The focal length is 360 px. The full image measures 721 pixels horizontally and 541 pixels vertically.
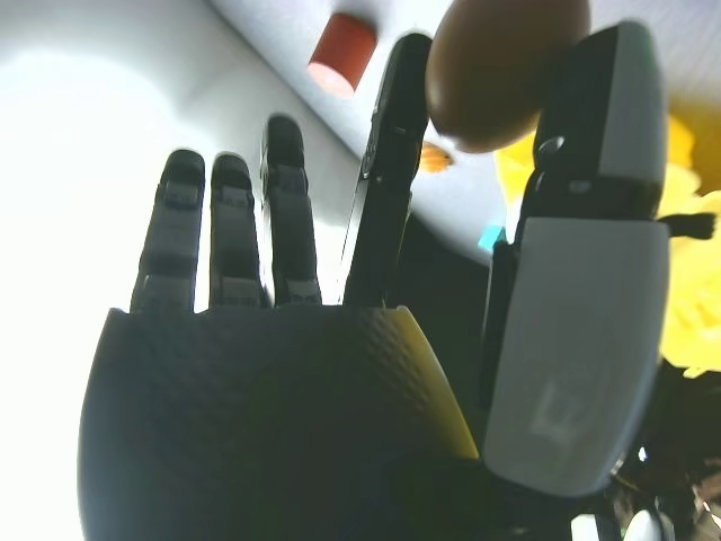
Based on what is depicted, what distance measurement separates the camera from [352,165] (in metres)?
0.43

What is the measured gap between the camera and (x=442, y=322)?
2.276 feet
